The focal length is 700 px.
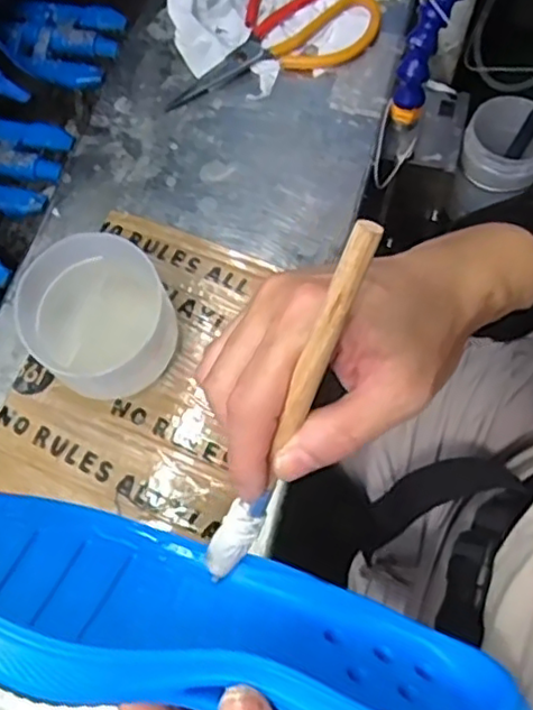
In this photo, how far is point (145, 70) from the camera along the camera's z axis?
1.932ft

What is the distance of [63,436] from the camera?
0.468 meters

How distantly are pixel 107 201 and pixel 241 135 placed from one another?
12.2 centimetres

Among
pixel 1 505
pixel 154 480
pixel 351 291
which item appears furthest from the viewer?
pixel 154 480

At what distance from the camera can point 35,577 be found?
300mm

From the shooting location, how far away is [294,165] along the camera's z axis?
1.791 feet

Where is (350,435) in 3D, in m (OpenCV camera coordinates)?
(0.032, 0.030, 0.276)

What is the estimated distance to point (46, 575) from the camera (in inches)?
11.99

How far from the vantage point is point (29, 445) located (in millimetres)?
468

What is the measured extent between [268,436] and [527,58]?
5.279 feet

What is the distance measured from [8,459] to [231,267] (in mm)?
201

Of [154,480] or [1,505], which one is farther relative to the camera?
[154,480]

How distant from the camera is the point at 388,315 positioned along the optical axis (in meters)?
0.280

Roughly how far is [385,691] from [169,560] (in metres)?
0.109

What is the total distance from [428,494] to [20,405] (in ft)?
0.901

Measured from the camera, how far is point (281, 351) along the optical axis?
27.0 centimetres

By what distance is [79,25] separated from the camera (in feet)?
2.132

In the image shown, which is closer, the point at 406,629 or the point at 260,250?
the point at 406,629

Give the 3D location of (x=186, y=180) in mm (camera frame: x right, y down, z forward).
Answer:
(-64, -140, 544)

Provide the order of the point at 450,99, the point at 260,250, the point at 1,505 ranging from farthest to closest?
1. the point at 450,99
2. the point at 260,250
3. the point at 1,505

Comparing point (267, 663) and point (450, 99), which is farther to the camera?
point (450, 99)

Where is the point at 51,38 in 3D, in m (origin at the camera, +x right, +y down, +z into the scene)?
(-0.210, -0.307, 0.641)

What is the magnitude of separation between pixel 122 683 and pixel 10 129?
0.512 metres
